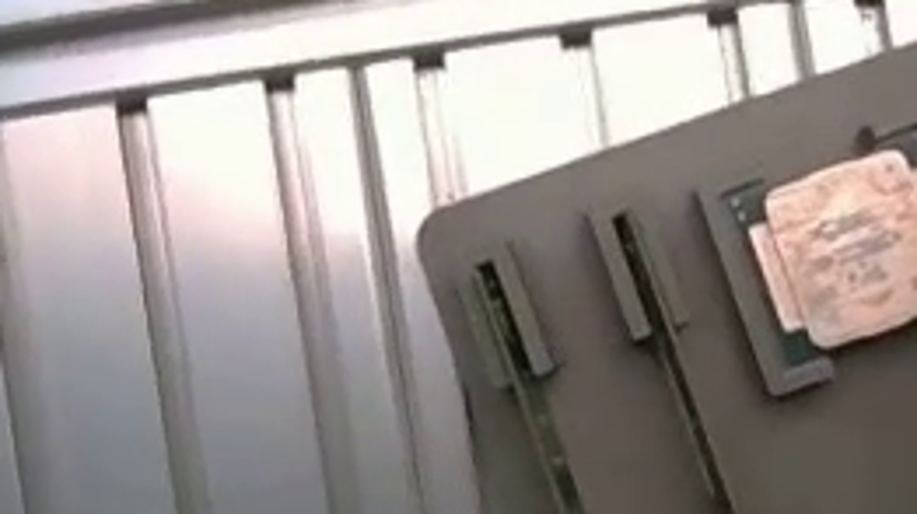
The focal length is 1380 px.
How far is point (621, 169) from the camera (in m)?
0.363
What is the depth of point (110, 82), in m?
0.368
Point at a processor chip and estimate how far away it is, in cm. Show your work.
Pixel: (855, 253)
Edges: (830, 170), (883, 329)
Size in pixels = √((883 − 830)² + (329 − 170)²) = 168 px
True size ≈ 4.3 cm
Depth = focal length × true size ÷ size in pixels = 1380 × 4.3 ÷ 168 = 35.3 cm
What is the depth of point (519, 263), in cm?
35.8
